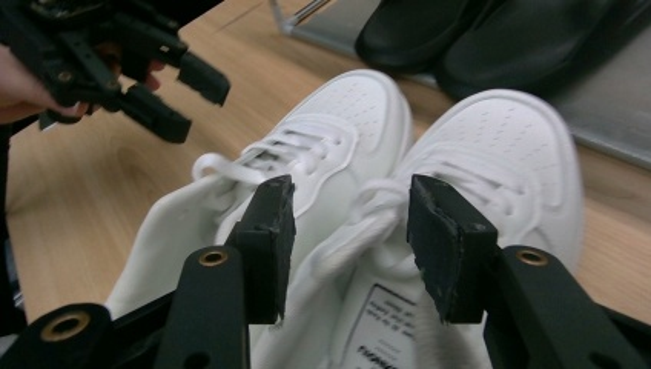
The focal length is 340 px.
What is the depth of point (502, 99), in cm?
20.0
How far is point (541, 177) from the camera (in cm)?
16.0
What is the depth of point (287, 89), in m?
0.346
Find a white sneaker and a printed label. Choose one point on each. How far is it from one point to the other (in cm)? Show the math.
White sneaker: pixel (340, 142), depth ≈ 19.5 cm
Printed label: pixel (381, 339), depth ≈ 14.0 cm
Offset across the image ≈ 9.1 cm
Depth offset = 19.5 - 14.0 = 5.5 cm
Distance = sqrt(offset across the image^2 + depth offset^2) = sqrt(9.1^2 + 5.5^2) = 10.6 cm
